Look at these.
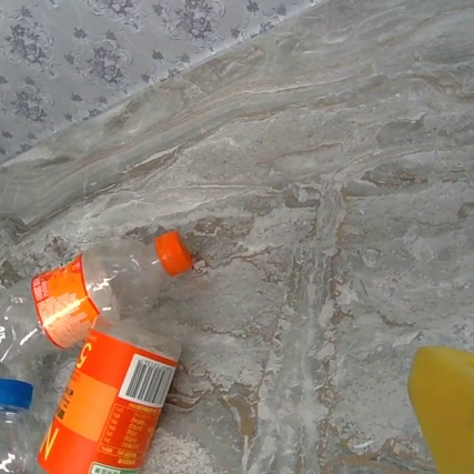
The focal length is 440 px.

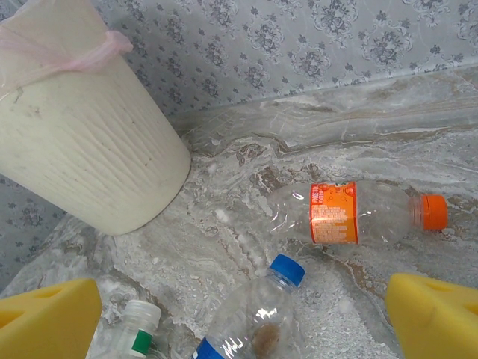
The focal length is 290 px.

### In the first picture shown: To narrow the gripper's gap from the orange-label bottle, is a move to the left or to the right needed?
Left

